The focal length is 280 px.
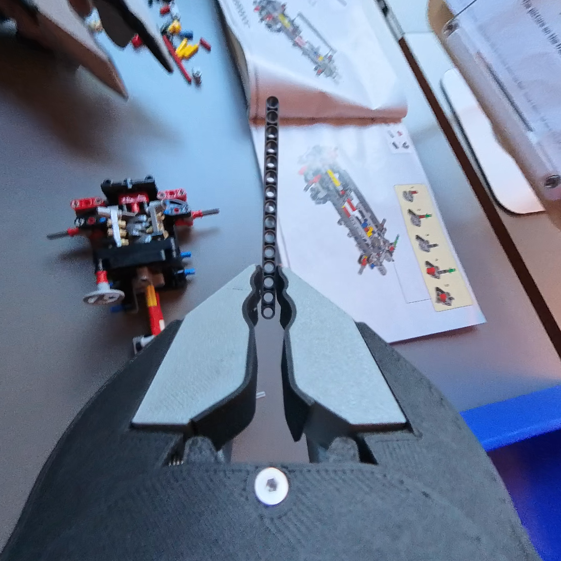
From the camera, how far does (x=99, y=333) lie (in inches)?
8.31

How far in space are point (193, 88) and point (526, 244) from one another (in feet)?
1.380

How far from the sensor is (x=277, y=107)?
153mm

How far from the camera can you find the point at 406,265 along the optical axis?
292mm

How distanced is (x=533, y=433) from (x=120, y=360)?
0.887 ft

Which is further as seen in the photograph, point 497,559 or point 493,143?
point 493,143

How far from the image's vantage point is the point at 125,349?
21.2cm

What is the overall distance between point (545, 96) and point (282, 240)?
276mm

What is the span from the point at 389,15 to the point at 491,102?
25.4 cm

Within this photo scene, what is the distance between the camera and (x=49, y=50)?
283mm

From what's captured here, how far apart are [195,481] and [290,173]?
28.9 cm

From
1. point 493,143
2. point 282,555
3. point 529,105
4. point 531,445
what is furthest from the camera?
point 493,143

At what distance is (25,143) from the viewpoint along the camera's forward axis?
0.247 m

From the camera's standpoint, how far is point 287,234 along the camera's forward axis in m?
0.273

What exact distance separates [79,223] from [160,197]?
0.063m

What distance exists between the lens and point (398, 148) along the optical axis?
0.340 m

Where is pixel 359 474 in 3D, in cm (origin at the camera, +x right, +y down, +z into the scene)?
(1.4, 3.6, 5.0)

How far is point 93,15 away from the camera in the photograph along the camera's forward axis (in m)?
0.302

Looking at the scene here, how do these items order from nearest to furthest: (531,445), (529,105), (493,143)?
(531,445)
(529,105)
(493,143)

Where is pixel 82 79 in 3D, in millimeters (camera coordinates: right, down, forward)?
(-198, -198, 281)

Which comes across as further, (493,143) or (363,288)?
(493,143)

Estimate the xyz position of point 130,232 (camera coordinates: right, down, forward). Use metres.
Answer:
(-0.114, -0.036, 0.209)

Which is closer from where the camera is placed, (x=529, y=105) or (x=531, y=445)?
(x=531, y=445)
